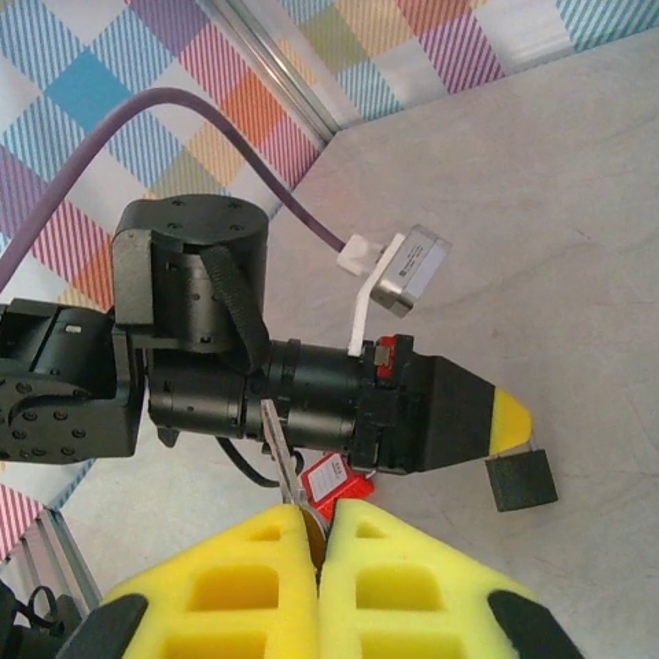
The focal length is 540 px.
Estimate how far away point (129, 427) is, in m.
0.258
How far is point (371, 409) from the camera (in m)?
0.248
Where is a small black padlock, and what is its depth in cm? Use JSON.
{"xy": [519, 481], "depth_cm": 29.8}
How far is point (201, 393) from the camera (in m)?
0.267
